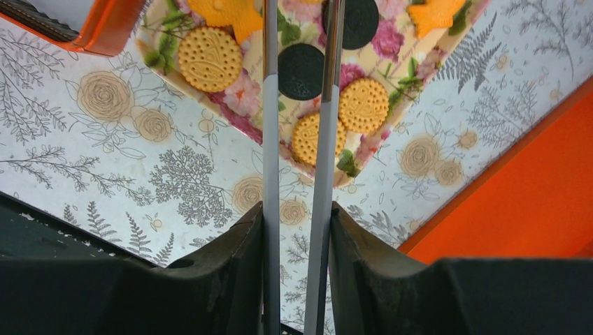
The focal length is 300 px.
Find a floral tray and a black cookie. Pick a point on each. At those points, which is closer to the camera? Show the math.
Floral tray: at (400, 59), depth ≈ 27.2 cm
Black cookie: at (301, 56), depth ≈ 24.1 cm
Depths: 24.1 < 27.2
Closer to the camera: black cookie
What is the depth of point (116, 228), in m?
0.270
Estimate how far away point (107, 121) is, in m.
0.244
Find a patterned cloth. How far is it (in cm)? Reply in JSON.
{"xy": [122, 160], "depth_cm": 25.5}
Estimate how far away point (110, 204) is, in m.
0.264
